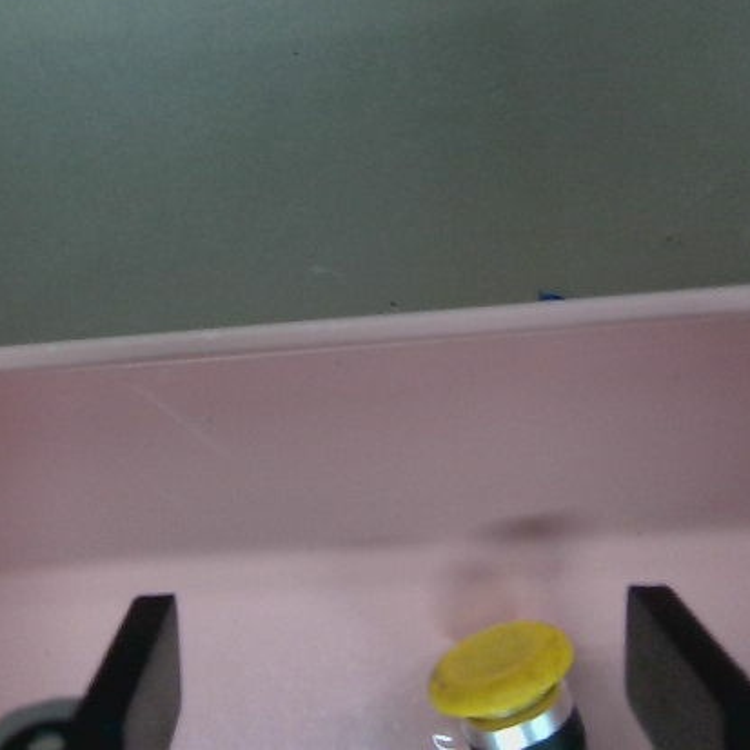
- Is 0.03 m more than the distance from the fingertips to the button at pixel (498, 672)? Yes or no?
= No
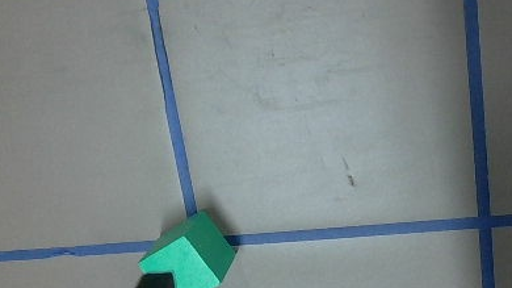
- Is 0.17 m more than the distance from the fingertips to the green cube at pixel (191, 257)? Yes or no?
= No
